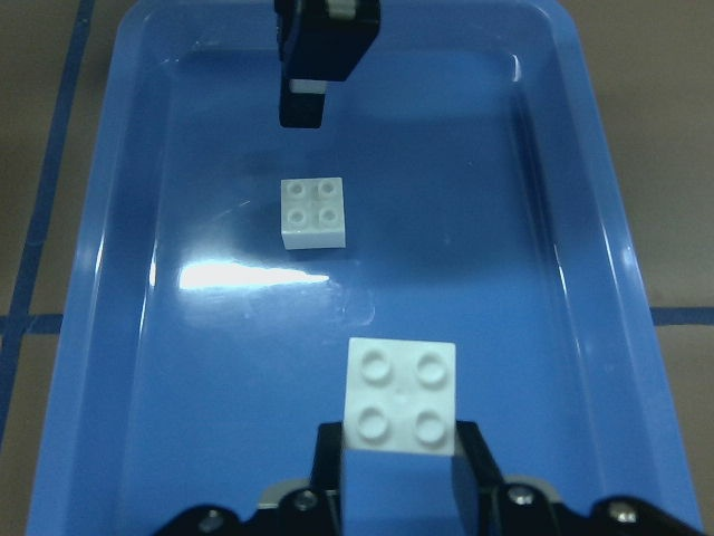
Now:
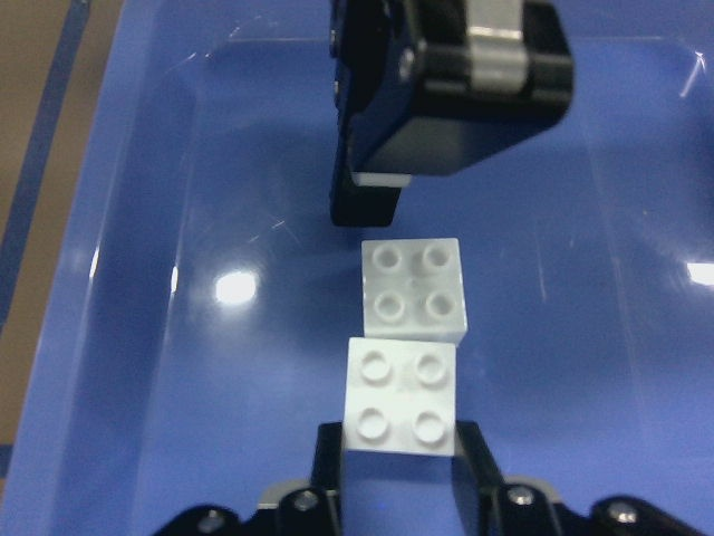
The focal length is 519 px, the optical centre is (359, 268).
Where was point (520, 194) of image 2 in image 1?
[389, 153]
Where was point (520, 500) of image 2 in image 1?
on the gripper
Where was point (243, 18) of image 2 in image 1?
[202, 35]
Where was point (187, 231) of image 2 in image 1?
[168, 180]
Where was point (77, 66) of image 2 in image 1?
[83, 69]
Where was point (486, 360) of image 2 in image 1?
[362, 254]
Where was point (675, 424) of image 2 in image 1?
[475, 287]
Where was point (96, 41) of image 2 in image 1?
[96, 52]
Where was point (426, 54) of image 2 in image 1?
moved
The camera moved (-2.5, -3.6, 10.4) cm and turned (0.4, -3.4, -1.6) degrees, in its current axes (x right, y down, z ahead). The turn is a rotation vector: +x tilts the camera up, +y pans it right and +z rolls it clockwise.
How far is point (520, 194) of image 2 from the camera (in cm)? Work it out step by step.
In image 1: (389, 153)
Lens distortion: small
Without the rotation = (389, 153) rotated by (-0.4, 3.4, 1.6) degrees = (423, 158)
Shift in x = 423 - 520 = -97 px
Pixels from centre = 423 - 359 = 64 px
Depth = (focal length × move right - pixels from centre × move ahead) / shift = (519 × (-2.5) - 64 × 10.4) / (-97) = (-1297.5 - 665.6) / (-97) = -1963.1 / (-97) = 20.2 cm
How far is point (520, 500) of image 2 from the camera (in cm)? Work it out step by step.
In image 1: it moves with the camera, so can't triangulate
Estimated depth ≈ 10.9 cm
